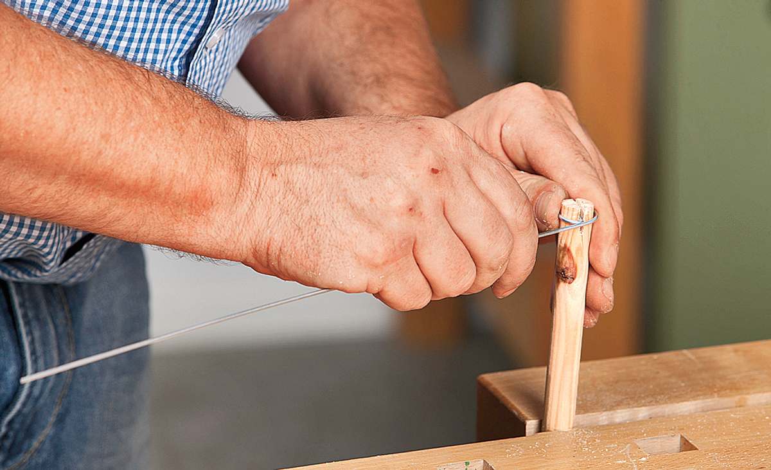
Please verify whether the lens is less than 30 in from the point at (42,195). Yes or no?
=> Yes.
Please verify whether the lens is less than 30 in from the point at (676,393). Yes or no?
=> Yes.
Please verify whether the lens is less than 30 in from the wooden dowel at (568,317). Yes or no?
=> Yes.
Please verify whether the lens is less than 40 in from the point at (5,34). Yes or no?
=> Yes.
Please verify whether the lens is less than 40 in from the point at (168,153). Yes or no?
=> Yes.
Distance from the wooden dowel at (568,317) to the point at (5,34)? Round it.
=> 26 cm.
